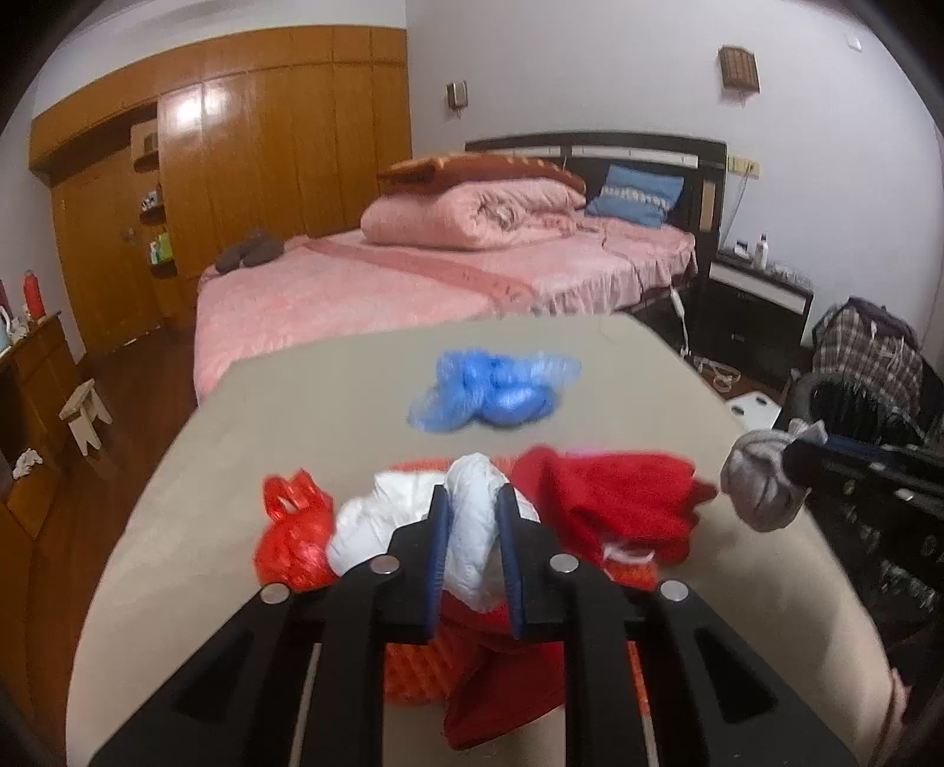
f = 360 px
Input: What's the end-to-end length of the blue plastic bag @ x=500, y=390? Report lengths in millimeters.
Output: 121
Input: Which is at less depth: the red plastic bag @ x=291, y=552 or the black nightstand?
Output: red plastic bag
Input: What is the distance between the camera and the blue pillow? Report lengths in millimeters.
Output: 1387
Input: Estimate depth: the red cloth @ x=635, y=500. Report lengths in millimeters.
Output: 164
